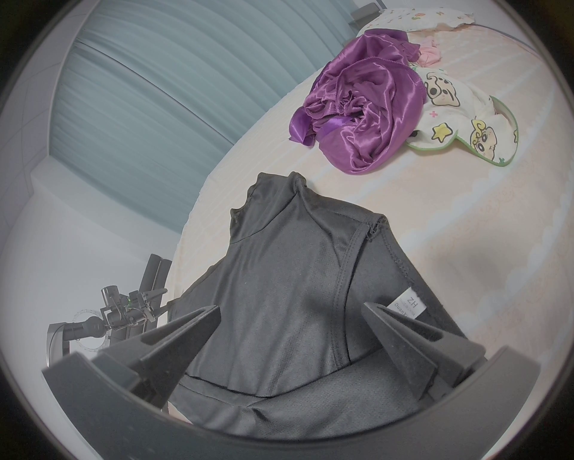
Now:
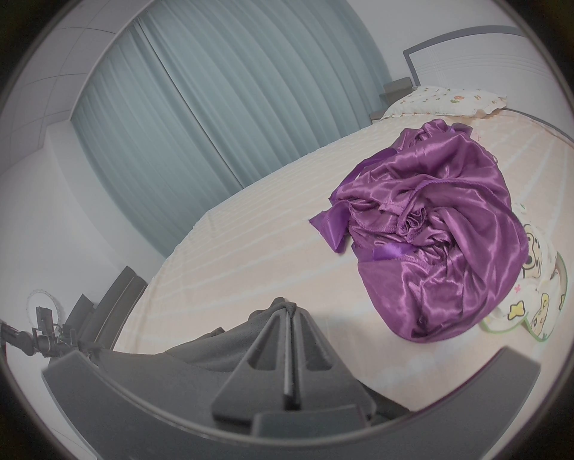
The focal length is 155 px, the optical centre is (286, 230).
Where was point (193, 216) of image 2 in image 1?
[197, 187]
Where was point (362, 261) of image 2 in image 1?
[320, 141]
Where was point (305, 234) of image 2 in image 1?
[286, 148]
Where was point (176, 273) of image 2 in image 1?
[196, 226]
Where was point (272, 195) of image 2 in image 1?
[260, 136]
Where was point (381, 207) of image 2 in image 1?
[322, 99]
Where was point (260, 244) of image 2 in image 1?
[256, 169]
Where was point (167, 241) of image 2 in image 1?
[178, 217]
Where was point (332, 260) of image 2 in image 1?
[305, 153]
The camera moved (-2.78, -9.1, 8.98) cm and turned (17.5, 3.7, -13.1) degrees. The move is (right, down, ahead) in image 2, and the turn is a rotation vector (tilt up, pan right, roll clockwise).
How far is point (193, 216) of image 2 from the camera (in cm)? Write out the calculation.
Match in image 1: (197, 187)
Lens distortion: too large to triangulate
Depth by eye ≈ 159.3 cm
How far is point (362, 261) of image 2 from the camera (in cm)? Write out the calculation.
Match in image 1: (320, 141)
Lens distortion: too large to triangulate
Depth by eye ≈ 17.0 cm
